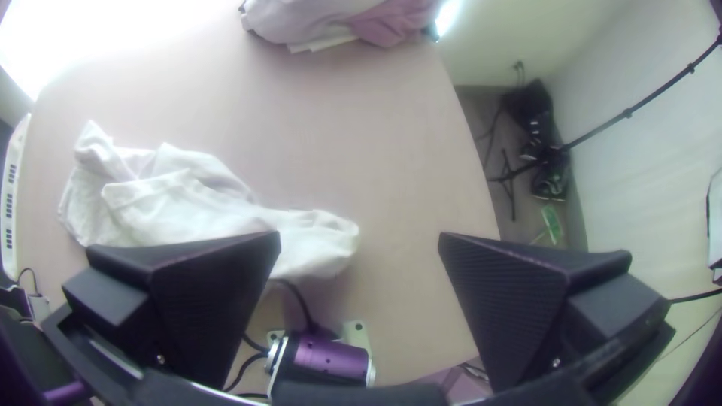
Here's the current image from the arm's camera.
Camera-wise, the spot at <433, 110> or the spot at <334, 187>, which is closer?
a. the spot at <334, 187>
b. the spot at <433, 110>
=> a
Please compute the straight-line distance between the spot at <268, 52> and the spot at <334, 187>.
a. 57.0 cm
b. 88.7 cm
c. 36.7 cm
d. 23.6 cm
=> d
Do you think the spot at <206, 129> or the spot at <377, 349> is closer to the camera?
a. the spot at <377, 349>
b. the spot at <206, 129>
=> a
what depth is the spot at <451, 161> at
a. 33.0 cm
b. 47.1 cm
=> a
